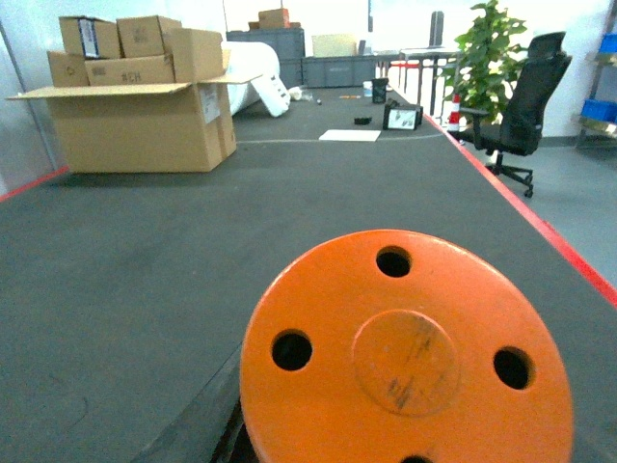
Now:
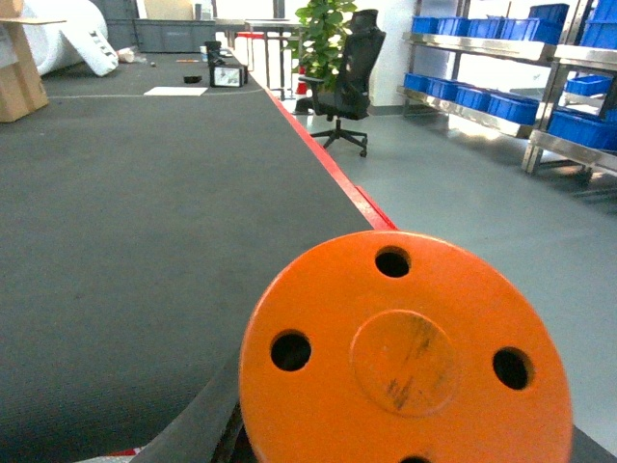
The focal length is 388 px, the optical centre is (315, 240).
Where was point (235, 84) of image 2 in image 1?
[410, 127]
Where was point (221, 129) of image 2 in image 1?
[411, 188]
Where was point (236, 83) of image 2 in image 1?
[411, 126]
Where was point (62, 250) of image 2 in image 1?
hidden
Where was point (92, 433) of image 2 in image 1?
out of view
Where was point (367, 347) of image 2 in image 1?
moved
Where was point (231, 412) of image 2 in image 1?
on the gripper
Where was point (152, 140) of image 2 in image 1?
[341, 200]
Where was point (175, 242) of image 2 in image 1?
hidden
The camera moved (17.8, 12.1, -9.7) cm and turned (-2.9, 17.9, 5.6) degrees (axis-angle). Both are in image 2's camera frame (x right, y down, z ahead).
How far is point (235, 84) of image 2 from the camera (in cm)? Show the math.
In image 1: (410, 127)
Lens distortion: small
Corrected for the turn = (410, 127) rotated by (2.9, -17.9, -5.6) degrees = (275, 105)
Parallax in x = 275 − 235 = 40 px
Pixels from centre = 275 − 315 = -40 px
Depth = (focal length × move right − pixels from centre × move ahead) ÷ parallax = (388 × 17.8 − (-40) × (-9.7)) ÷ 40 = (6906.4 − 388) ÷ 40 = 6518.4 ÷ 40 = 163.0 cm
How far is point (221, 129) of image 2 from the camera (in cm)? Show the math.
In image 1: (411, 188)
Lens distortion: small
Corrected for the turn = (411, 188) rotated by (2.9, -17.9, -5.6) degrees = (282, 166)
Parallax in x = 282 − 221 = 61 px
Pixels from centre = 282 − 315 = -33 px
Depth = (focal length × move right − pixels from centre × move ahead) ÷ parallax = (388 × 17.8 − (-33) × (-9.7)) ÷ 61 = (6906.4 − 320.1) ÷ 61 = 6586.3 ÷ 61 = 108.0 cm
